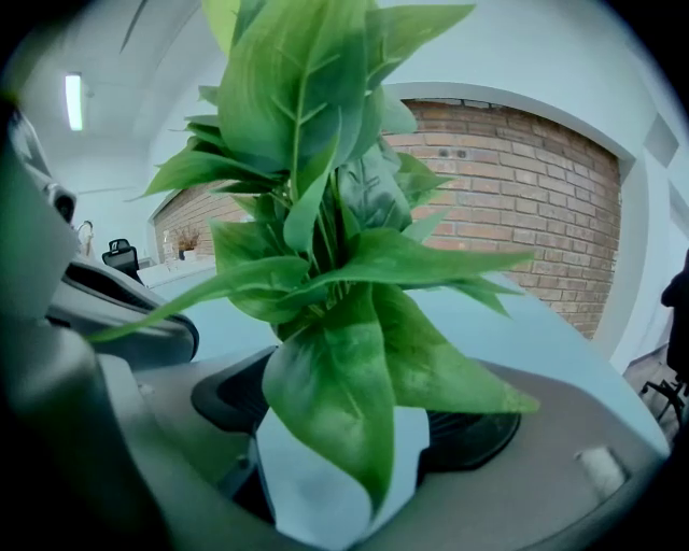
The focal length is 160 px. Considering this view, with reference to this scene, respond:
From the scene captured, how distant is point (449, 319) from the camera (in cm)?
24.5

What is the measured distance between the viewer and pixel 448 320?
0.243 metres

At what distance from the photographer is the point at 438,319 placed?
24.7cm

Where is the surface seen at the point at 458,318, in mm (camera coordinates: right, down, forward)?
(193, 78, 245)

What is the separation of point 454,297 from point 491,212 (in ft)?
1.383

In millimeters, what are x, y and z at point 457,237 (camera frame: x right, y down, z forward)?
(407, -133, 529)

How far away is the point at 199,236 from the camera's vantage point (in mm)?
1108

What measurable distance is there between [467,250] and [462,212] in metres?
0.141

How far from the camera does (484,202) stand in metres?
0.457

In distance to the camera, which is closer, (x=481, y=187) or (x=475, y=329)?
(x=475, y=329)

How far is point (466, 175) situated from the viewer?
455mm

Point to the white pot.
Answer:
(313, 485)

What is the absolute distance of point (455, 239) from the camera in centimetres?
53.2

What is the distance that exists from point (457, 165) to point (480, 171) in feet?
0.303

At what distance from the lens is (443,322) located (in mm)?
238

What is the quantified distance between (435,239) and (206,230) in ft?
5.127

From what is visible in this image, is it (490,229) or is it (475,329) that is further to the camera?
(490,229)
